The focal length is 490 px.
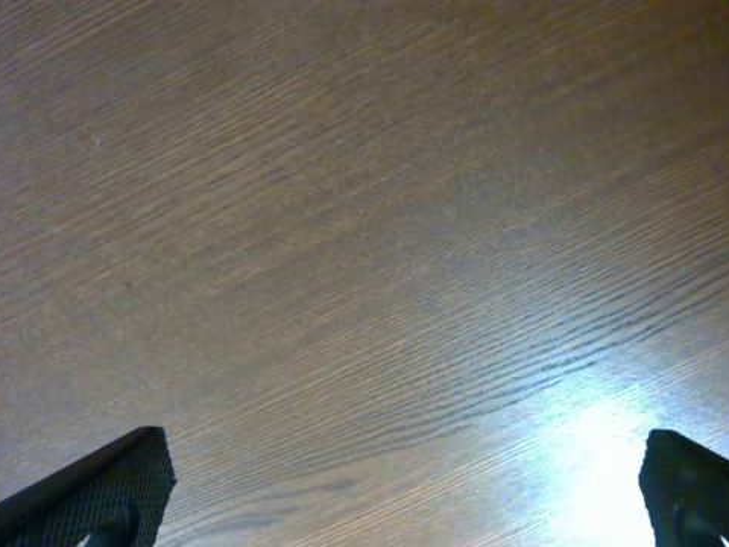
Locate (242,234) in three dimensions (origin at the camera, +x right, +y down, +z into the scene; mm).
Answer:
(-64, -20, 265)

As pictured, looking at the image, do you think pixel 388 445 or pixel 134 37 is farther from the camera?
pixel 388 445

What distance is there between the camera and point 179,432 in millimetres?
285

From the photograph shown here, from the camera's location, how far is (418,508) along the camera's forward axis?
0.292 meters

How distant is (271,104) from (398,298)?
0.396 feet

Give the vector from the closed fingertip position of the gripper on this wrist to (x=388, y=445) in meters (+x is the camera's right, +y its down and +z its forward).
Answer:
(0.007, 0.065, 0.190)

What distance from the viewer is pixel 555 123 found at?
0.829 ft

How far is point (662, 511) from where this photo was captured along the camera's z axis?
0.084 meters

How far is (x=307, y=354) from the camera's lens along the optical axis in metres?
0.276

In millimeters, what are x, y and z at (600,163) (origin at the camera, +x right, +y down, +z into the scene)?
(128, -59, 256)

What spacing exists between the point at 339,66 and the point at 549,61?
10.8 cm

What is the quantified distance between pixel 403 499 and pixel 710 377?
0.642 feet

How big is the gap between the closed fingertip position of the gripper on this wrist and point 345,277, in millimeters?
178

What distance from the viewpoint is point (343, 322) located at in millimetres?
273

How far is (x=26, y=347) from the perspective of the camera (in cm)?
27.7

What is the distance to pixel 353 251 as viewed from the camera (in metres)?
0.266

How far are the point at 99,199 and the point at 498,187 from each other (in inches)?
8.20

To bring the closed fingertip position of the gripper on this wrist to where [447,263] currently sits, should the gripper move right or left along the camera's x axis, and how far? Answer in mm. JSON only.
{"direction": "right", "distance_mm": 39}

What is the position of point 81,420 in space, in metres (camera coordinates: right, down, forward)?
(-0.156, 0.081, 0.284)

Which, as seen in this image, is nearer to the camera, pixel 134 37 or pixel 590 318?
pixel 134 37

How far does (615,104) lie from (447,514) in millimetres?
252

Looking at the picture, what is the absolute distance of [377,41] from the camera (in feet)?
0.812

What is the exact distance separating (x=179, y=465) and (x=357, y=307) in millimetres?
137

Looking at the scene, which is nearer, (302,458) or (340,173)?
(340,173)

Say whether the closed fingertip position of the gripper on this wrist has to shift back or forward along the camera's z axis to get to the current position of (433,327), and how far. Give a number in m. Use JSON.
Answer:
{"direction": "forward", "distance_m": 0.178}
